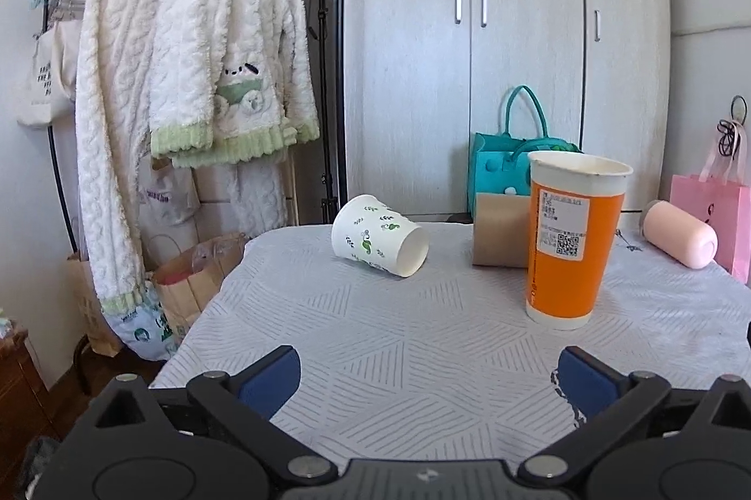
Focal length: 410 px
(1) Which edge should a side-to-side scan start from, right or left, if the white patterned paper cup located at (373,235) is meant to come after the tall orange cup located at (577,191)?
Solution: right
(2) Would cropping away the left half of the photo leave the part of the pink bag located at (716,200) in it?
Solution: yes
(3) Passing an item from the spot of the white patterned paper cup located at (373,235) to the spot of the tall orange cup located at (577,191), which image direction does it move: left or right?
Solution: right
